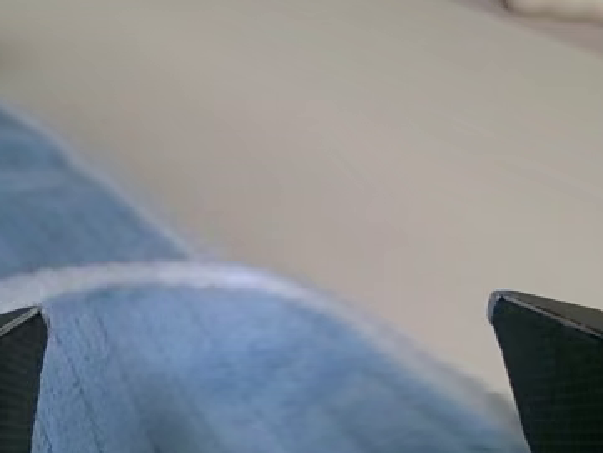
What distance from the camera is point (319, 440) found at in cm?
14.6

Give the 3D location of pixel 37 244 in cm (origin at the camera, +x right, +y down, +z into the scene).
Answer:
(-7.9, 0.5, 19.0)

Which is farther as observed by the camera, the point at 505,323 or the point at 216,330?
the point at 216,330

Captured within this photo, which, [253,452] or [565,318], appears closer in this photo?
[565,318]

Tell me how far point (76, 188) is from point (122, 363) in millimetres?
89

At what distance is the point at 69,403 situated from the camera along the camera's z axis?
0.14m

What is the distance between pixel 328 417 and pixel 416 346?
0.04 meters

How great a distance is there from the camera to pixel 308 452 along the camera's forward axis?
143 mm

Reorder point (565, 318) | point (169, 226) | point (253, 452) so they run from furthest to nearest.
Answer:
point (169, 226)
point (253, 452)
point (565, 318)

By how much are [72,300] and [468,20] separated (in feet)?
1.21

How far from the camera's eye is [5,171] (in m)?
0.22

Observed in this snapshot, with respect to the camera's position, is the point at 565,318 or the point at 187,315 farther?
the point at 187,315

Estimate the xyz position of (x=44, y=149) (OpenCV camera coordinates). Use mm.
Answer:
(-96, -29, 240)

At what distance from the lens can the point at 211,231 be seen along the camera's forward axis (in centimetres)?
21.7

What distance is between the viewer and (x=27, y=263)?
0.596 feet

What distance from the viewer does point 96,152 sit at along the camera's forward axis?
0.816ft

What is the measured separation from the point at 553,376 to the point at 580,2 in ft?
1.54

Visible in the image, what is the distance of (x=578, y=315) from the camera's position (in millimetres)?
90

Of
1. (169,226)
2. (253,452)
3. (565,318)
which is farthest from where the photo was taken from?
(169,226)

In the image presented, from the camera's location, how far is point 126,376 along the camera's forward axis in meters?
0.15

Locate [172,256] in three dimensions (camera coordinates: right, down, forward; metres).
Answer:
(-0.038, 0.009, 0.195)

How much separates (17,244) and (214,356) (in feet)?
0.25
